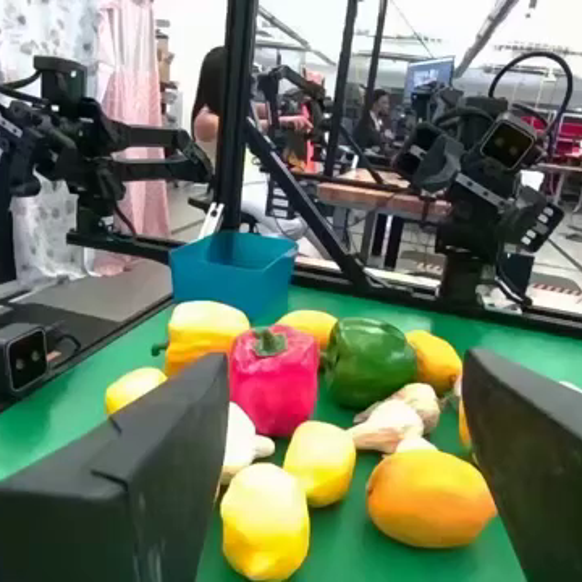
1. Find the displacement vector from the gripper fingertips to the garlic bulb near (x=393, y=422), in cm, with components along the camera axes, x right, y down, z forward.
(7.1, 8.3, 29.3)
